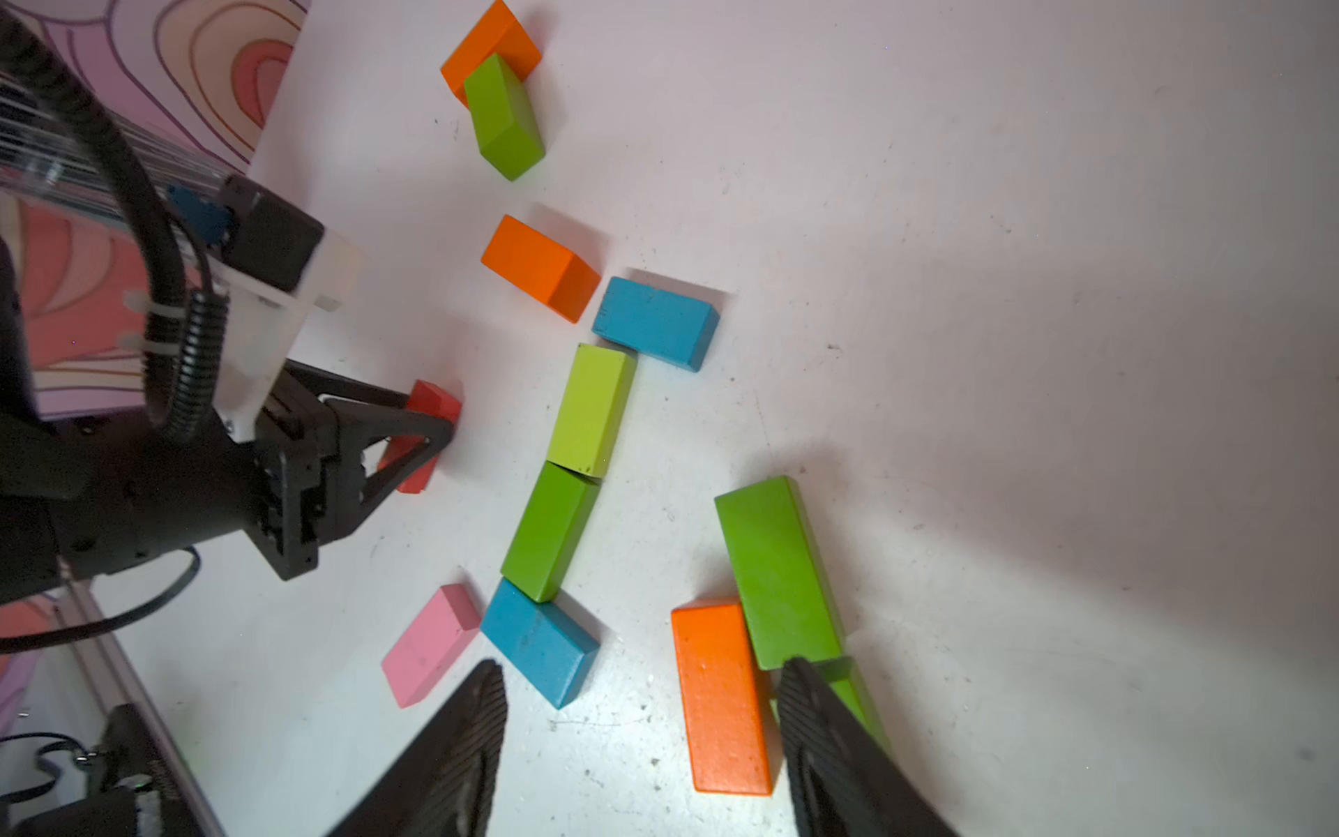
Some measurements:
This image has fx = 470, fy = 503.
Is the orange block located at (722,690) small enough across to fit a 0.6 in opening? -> Nope.
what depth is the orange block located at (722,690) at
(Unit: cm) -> About 17.2 cm from the camera.
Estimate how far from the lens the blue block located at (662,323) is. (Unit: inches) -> I'd say 8.9 in.
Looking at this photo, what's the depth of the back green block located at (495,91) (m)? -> Estimated at 0.288 m.
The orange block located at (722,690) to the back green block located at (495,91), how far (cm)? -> Somewhere around 32.7 cm.
